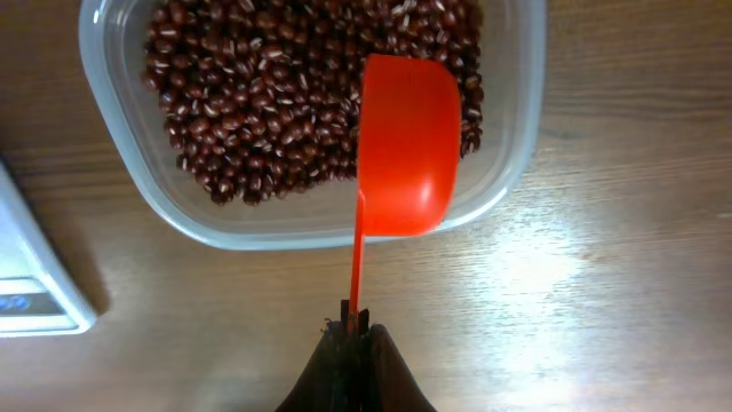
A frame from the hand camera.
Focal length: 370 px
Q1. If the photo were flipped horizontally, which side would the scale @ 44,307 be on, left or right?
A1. right

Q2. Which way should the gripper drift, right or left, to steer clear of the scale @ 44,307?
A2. right

